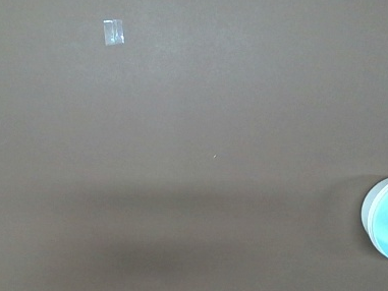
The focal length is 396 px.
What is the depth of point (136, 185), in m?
0.551
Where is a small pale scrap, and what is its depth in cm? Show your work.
Position in the image: (114, 33)
Edge pixels: (113, 20), (114, 45)
Span in the image = √((114 − 113)² + (45 − 20)²) = 25 px
Real span ≈ 3.2 cm
Distance from the camera = focal length × real span / span in the image = 396 × 3.2 / 25 = 50.7 cm
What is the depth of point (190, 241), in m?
0.567
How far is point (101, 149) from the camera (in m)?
0.541
